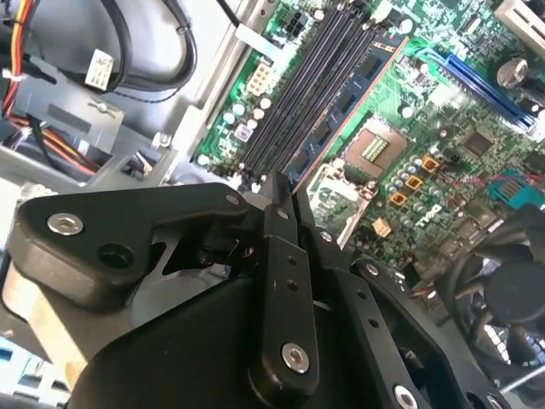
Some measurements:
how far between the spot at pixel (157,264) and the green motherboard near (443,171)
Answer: 257 millimeters
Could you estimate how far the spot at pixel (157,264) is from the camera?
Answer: 92 millimeters
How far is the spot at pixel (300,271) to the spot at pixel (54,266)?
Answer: 55 millimeters
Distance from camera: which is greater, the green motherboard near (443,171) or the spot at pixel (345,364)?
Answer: The green motherboard near (443,171)
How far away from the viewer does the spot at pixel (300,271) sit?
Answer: 89 millimeters
